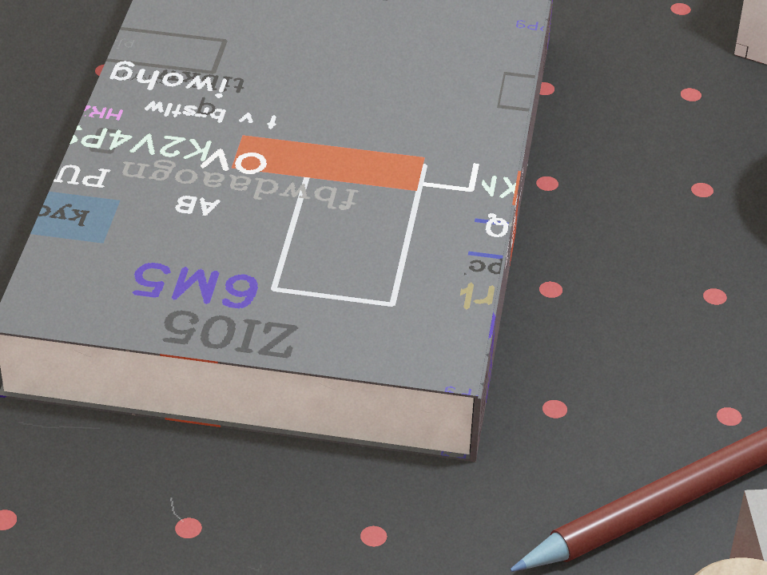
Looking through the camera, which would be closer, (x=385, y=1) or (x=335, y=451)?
(x=335, y=451)

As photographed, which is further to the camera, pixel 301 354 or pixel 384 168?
pixel 384 168

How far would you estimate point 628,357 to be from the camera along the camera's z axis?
688mm

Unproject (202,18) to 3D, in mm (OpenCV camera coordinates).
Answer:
(-69, -103, 772)

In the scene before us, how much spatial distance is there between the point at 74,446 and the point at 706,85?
301 mm

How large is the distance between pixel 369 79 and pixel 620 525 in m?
0.210

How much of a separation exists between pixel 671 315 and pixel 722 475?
8.2cm

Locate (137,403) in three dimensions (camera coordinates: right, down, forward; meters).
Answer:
(-0.081, 0.038, 0.662)

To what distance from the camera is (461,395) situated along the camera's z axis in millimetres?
632

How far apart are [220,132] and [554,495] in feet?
0.604

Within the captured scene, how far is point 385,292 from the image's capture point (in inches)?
26.13

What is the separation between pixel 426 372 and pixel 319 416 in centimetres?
4.0

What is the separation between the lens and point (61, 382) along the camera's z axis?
661mm

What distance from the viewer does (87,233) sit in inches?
26.83

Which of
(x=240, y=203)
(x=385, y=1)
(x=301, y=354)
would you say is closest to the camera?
(x=301, y=354)

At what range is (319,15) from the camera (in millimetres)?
775

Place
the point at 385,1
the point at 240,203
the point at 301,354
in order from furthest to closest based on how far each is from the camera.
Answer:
the point at 385,1, the point at 240,203, the point at 301,354

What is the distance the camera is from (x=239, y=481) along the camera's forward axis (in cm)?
64.3

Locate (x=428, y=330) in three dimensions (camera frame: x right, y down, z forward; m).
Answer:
(0.015, 0.014, 0.651)

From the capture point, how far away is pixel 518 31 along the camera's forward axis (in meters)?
0.771

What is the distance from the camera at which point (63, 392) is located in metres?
0.664

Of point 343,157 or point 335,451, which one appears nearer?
point 335,451

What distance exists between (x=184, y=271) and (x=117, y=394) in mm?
47
